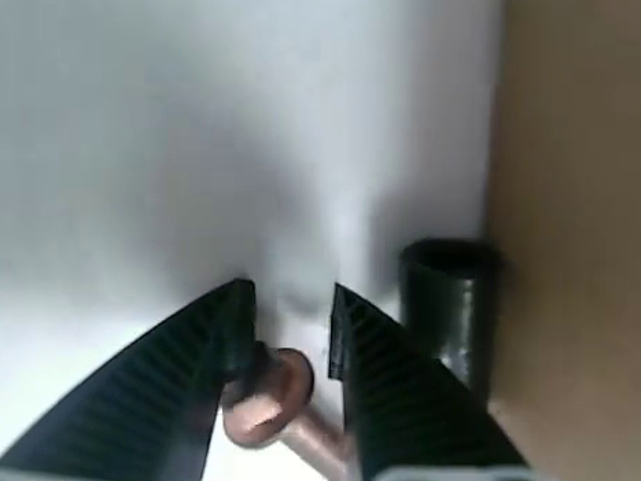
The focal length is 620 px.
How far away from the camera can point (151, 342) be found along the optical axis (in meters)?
0.112

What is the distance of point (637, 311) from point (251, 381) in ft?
0.263

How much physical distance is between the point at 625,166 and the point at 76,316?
0.377 ft

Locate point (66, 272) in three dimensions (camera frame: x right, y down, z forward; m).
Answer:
(-0.055, 0.007, 0.132)

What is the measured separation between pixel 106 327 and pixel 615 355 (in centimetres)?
10.7

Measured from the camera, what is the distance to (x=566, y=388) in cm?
13.7

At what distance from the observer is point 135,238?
0.437 feet

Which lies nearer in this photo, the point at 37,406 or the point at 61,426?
the point at 61,426

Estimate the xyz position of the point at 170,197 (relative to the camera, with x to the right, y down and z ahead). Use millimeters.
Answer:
(-32, -9, 131)

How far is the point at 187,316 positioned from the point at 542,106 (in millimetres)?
82

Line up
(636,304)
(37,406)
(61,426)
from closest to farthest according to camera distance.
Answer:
(61,426) → (636,304) → (37,406)

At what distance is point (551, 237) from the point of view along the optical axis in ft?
0.430

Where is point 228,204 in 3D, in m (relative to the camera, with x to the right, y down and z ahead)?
(-0.020, -0.008, 0.136)

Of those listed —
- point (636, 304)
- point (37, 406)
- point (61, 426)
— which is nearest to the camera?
point (61, 426)

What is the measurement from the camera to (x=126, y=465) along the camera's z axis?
86 mm

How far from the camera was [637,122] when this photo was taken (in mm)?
106

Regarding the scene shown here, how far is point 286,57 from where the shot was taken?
0.410 feet

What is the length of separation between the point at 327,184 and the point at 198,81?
1.44 inches

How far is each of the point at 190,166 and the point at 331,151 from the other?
1.22 inches

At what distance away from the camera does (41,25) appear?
0.110 meters

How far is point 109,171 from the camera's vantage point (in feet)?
0.410

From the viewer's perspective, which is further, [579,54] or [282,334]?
[282,334]
